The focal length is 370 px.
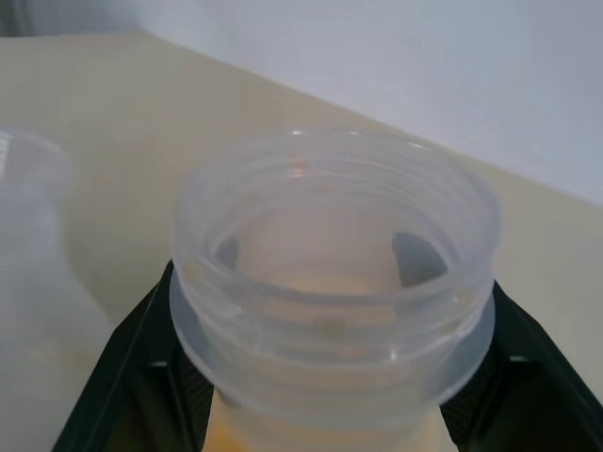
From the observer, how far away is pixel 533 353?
0.062m

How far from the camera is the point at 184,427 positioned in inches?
2.61

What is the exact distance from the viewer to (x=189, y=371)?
0.205 ft

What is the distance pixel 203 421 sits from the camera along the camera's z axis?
0.232 feet

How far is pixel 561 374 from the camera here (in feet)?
0.198
